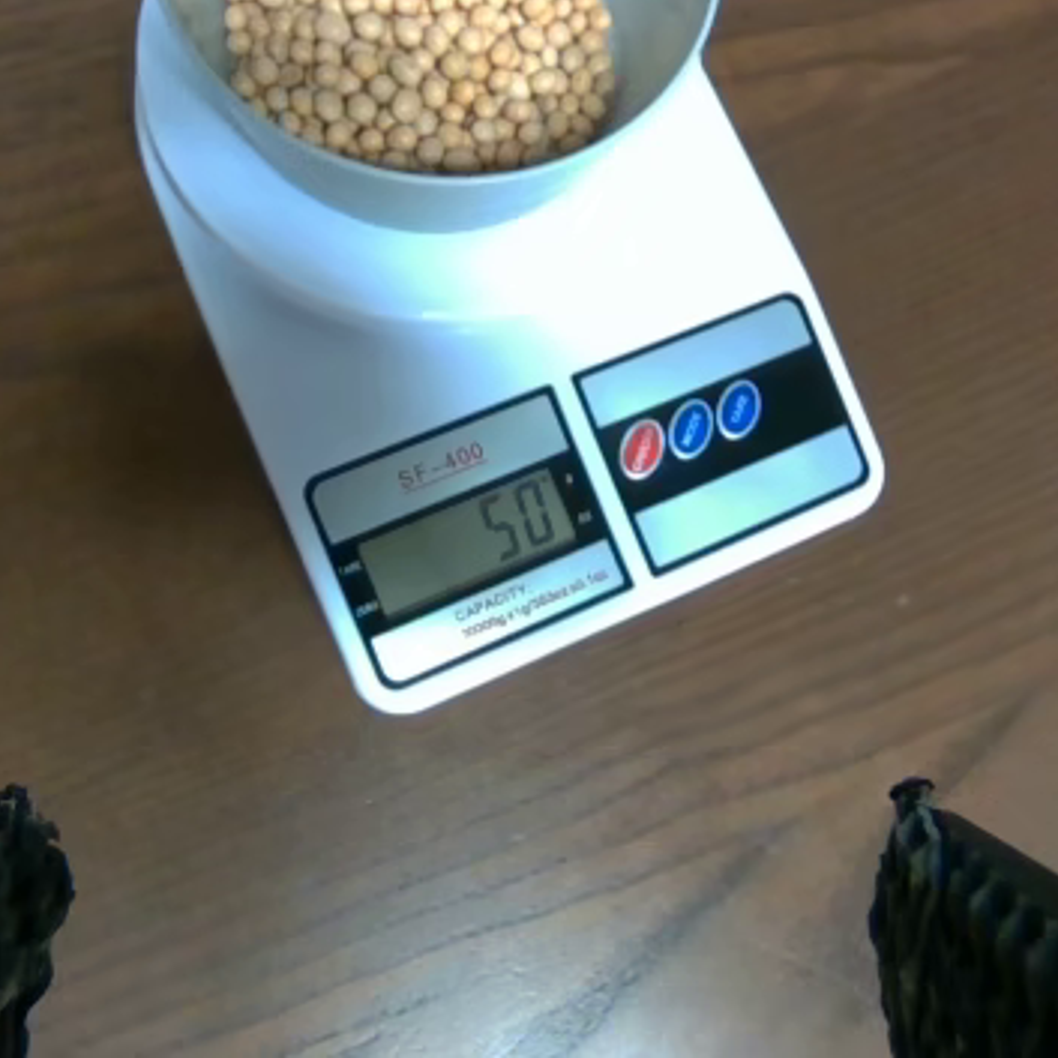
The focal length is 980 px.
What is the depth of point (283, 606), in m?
0.249
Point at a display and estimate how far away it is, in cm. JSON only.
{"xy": [502, 529], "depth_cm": 24.2}
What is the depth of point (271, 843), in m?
0.238
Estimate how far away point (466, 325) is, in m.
0.241
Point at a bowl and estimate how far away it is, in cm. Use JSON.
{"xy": [639, 40], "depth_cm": 22.9}
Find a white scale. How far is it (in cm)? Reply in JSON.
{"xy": [546, 397], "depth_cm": 24.7}
